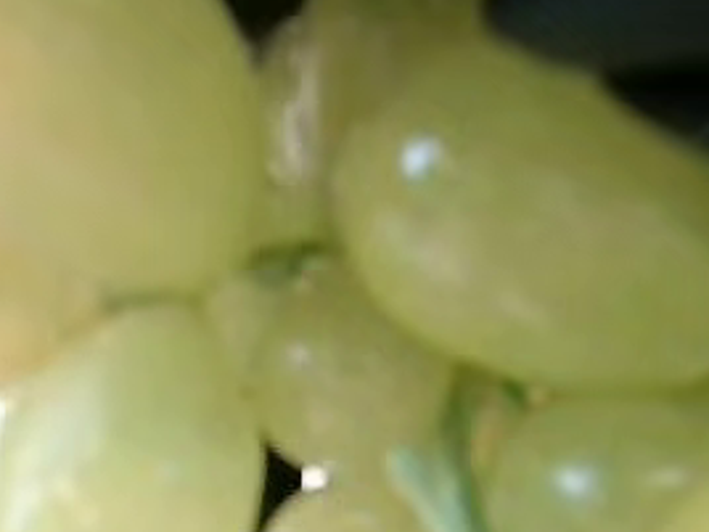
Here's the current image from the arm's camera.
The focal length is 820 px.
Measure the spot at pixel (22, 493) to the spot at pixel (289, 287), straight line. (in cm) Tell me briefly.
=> Roughly 3.1 cm.
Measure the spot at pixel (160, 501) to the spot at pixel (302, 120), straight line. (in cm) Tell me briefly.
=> Roughly 3.5 cm.
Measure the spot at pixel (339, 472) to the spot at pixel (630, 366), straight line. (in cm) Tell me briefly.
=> Roughly 3.0 cm.
